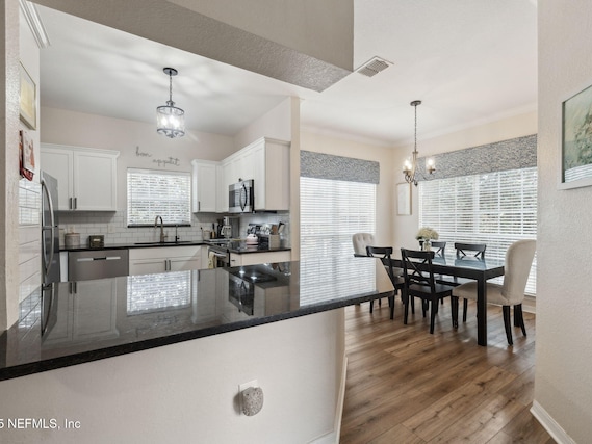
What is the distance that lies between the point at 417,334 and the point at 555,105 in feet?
7.60

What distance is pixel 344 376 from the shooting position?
82.6 inches

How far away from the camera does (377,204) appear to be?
5555 mm

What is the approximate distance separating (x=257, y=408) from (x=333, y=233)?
3994 millimetres

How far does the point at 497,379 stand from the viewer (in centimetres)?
218

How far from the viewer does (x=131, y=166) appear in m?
4.26

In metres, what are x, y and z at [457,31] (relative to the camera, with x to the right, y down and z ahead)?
(1.30, -1.54, 2.29)

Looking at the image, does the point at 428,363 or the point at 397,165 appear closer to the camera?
the point at 428,363

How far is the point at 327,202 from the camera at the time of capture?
5.00 metres

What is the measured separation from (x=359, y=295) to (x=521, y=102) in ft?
13.3

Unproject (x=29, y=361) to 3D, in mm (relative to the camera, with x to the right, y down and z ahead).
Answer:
(-614, 322, 663)

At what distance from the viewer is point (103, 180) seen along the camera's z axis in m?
3.86

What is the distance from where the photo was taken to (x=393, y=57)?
2.67 m

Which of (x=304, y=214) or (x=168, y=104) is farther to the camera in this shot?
(x=304, y=214)

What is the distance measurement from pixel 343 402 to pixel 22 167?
2199mm

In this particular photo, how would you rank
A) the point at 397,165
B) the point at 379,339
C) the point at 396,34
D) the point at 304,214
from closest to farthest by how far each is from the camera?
1. the point at 396,34
2. the point at 379,339
3. the point at 304,214
4. the point at 397,165

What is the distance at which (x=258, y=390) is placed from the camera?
121 cm

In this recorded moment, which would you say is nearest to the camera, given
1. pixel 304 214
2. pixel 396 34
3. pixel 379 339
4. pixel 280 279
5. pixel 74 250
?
pixel 280 279

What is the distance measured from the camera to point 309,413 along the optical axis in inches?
55.2

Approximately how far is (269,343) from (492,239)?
4.18 metres

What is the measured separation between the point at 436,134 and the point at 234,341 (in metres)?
4.98

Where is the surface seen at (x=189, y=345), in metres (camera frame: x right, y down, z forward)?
(-0.40, 0.46, 1.07)
